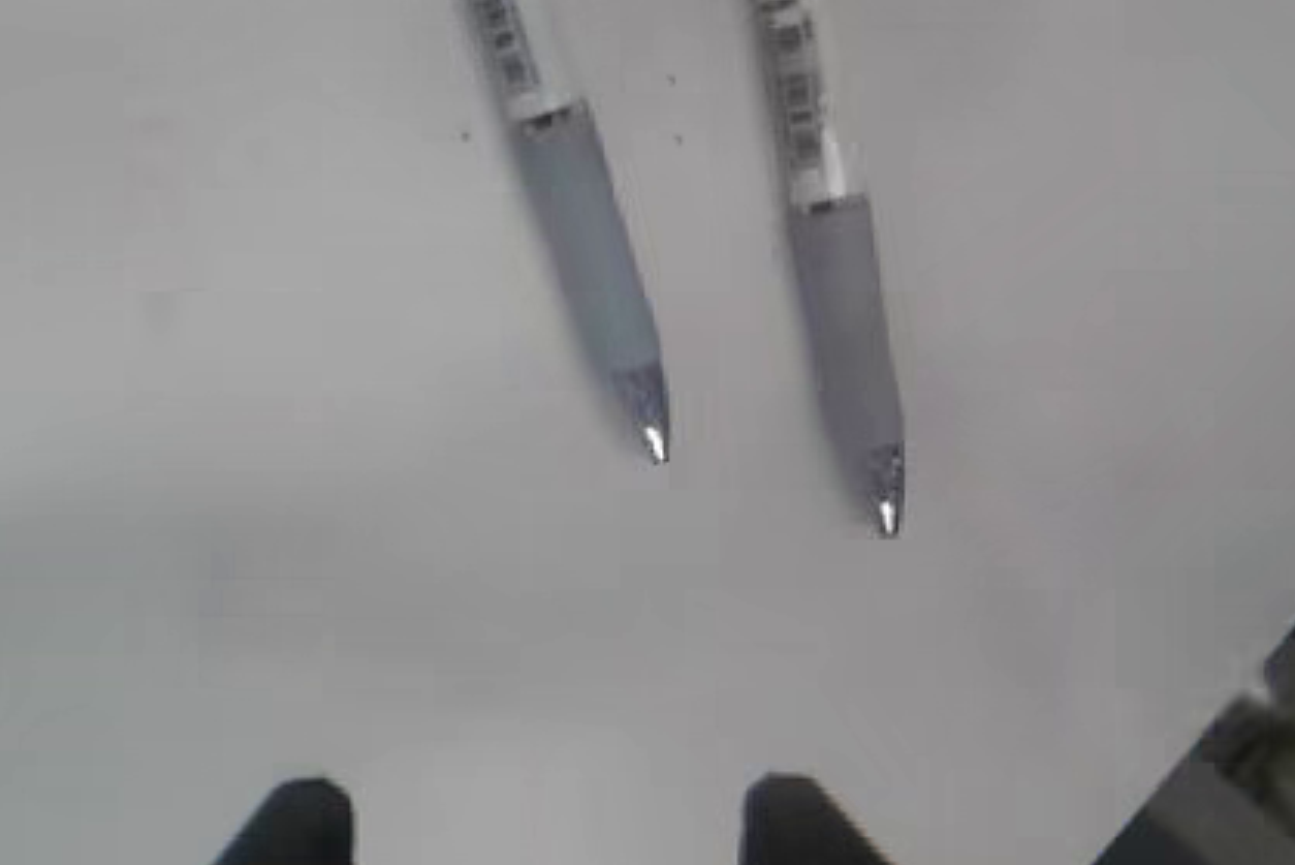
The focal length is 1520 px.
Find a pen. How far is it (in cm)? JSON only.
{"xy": [587, 196], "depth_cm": 22.3}
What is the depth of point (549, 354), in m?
0.232
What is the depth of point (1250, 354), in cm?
26.4
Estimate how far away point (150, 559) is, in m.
0.222
